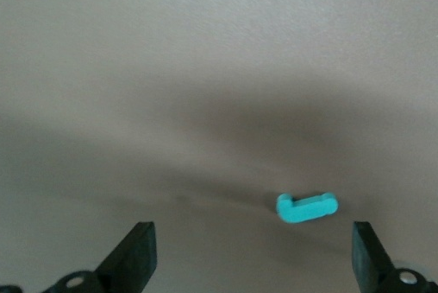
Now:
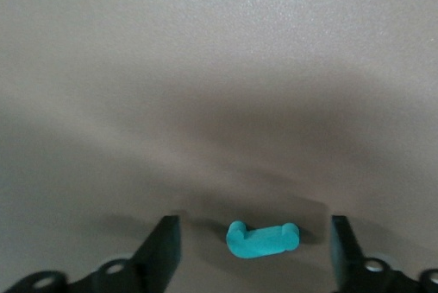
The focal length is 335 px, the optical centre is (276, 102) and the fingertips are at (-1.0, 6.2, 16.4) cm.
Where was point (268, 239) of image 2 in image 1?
[311, 206]
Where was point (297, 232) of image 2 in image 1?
[335, 200]
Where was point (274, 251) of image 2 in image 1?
[317, 215]
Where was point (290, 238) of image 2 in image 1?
[330, 204]
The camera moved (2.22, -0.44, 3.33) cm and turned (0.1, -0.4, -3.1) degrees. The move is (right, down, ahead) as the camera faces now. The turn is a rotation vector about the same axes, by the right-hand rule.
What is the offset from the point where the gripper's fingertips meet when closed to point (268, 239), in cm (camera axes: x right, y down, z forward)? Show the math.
In image 1: (311, 206)
Lens distortion: small
With the camera's turn undone = (311, 206) rotated by (-0.1, 0.4, 3.1) degrees = (308, 209)
Parallax in x = 308 - 268 = 40 px
Pixels from centre = 308 - 276 = 32 px
Depth = (focal length * move right - pixels from centre * move ahead) / parallax = (335 * 2.22 - 32 * 3.33) / 40 = (743.7 - 106.56) / 40 = 637.14 / 40 = 15.9 cm
Right of the camera = (x - centre x) * depth / focal length = (268 - 276) * 15.9 / 335 = -0.4 cm
Down from the camera = (y - centre y) * depth / focal length = (239 - 102) * 15.9 / 335 = 6.5 cm
Offset = (right, down, depth) - fingertips = (-0.4, 6.5, 15.9) - (-1.0, 6.2, 16.4) = (0.6, 0.3, -0.5) cm
Between the fingers? yes
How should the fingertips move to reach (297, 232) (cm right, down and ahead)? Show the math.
In image 1: (335, 200)
Lens distortion: small
With the camera's turn undone = (335, 200) rotated by (-0.1, 0.4, 3.1) degrees = (332, 204)
Parallax in x = 332 - 297 = 35 px
Pixels from centre = 332 - 276 = 56 px
Depth = (focal length * move right - pixels from centre * move ahead) / parallax = (335 * 2.22 - 56 * 3.33) / 35 = (743.7 - 186.48) / 35 = 557.22 / 35 = 15.9 cm
Right of the camera = (x - centre x) * depth / focal length = (297 - 276) * 15.9 / 335 = 1.0 cm
Down from the camera = (y - centre y) * depth / focal length = (232 - 102) * 15.9 / 335 = 6.2 cm
Offset = (right, down, depth) - fingertips = (1.0, 6.2, 15.9) - (-1.0, 6.2, 16.4) = (2.0, 0.0, -0.5) cm
Between the fingers? maybe
